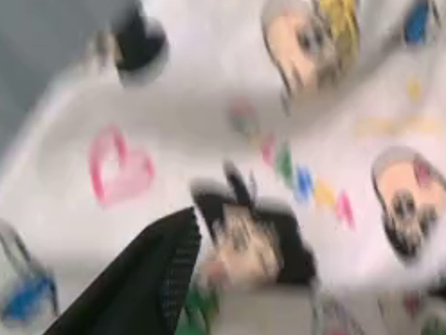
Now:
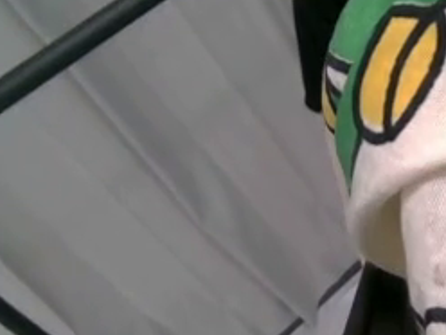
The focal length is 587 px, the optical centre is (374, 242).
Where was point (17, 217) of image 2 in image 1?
out of view
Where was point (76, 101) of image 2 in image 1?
out of view
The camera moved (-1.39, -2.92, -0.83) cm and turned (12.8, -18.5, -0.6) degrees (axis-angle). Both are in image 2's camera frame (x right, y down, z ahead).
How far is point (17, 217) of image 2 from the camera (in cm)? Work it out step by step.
Same point in image 1: out of view, so can't triangulate
Depth: about 128.6 cm
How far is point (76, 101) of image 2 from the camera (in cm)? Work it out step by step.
Same point in image 1: out of view, so can't triangulate
Depth: about 127.6 cm
